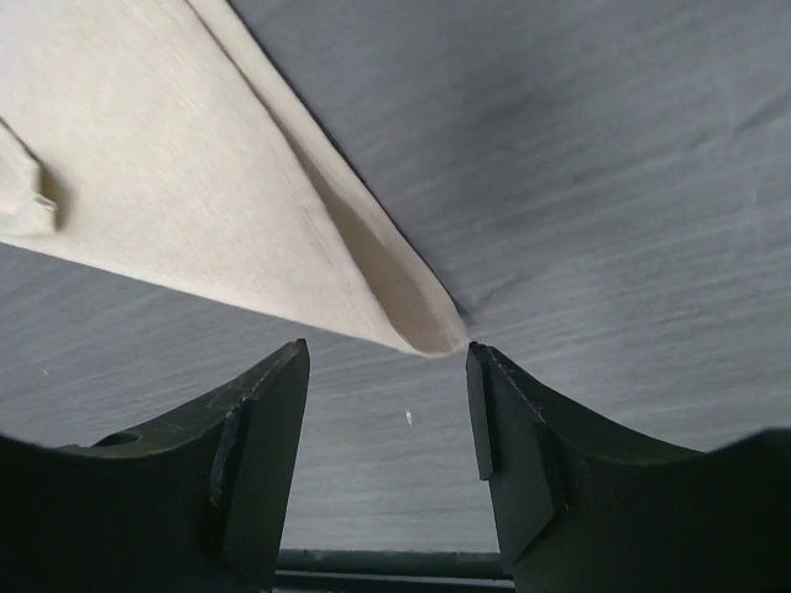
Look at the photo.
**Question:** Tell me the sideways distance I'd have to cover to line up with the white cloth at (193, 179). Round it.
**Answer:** 9 cm left

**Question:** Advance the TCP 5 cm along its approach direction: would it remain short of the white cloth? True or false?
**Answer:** true

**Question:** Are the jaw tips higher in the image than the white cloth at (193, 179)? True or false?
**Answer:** false

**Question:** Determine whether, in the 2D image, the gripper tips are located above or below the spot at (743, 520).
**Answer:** above

